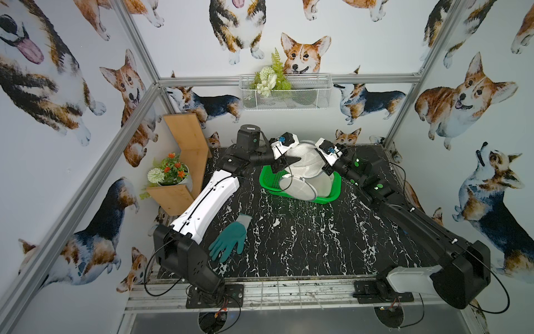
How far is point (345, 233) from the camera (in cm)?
90.4
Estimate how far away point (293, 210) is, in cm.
97.5
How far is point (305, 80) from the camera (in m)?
0.932
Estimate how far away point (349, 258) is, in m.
0.837
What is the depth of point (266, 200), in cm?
101.1
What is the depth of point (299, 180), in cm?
75.7
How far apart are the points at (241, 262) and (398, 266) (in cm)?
56.2
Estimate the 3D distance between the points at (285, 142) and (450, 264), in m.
0.451
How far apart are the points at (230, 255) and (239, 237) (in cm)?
8.1
